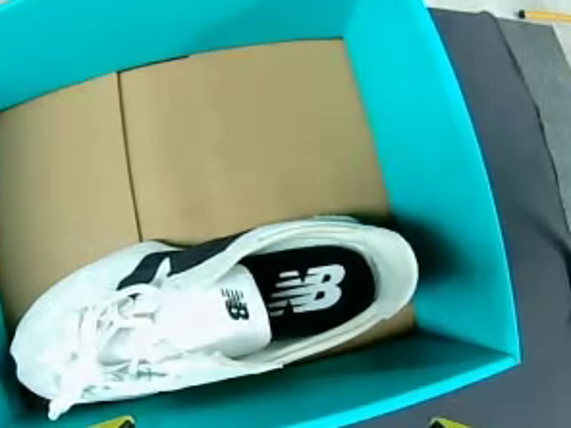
I'm trying to figure out if the spot at 128,315 or the spot at 517,114 is closer to the camera. Which?
The spot at 128,315
is the camera less than 140 mm away from the spot at 22,76
Return a boolean.
False
Is the spot at 344,355 farther from the camera than the spot at 350,332? Return a boolean.
True
how far is the spot at 517,114 from the spot at 128,315 in real life
Give it in millimetres. A rough figure will do.
Approximately 420 mm
